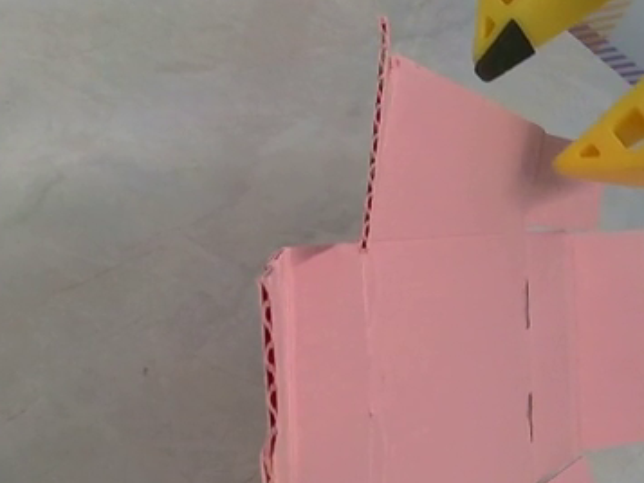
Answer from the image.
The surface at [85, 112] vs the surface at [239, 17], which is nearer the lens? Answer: The surface at [85, 112]
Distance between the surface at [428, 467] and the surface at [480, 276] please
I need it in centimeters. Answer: About 6.0 centimeters
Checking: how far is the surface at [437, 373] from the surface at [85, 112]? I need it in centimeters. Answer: About 29.2 centimeters
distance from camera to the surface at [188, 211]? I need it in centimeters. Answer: About 37.5 centimeters
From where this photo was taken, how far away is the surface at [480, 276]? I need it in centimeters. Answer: About 21.0 centimeters
